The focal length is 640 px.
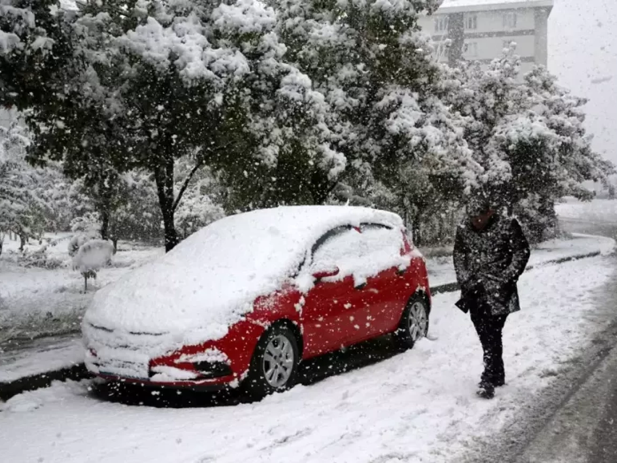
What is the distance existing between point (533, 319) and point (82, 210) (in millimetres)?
20641

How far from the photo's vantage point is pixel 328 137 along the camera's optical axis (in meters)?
12.7

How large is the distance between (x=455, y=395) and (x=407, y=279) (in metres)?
2.25

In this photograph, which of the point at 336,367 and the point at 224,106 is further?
the point at 224,106

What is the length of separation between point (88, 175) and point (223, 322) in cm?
722

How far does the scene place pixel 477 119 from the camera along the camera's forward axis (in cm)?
1995

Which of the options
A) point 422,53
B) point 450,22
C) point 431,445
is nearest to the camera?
point 431,445

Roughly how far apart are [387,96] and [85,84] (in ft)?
21.0

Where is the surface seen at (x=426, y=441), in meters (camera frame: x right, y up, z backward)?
(0.84, -1.49, -4.50)

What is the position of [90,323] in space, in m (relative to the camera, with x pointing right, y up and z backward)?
(-2.04, -0.86, -6.00)

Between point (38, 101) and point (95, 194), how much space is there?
26.3ft

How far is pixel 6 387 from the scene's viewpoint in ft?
19.1

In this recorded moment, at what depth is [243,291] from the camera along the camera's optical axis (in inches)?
224

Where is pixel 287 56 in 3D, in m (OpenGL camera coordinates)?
(-0.41, 3.40, -12.34)

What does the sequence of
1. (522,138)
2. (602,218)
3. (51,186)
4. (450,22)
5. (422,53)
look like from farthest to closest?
(450,22)
(602,218)
(51,186)
(522,138)
(422,53)

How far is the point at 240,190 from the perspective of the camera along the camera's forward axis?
14.2m

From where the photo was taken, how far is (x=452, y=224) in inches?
1012

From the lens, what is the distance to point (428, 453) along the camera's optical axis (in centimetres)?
427

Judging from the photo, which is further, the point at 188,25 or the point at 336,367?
the point at 188,25

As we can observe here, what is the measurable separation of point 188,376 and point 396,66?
958 cm

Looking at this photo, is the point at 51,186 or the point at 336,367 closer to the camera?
the point at 336,367

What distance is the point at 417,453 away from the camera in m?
4.28

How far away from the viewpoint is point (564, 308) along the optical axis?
10369 mm
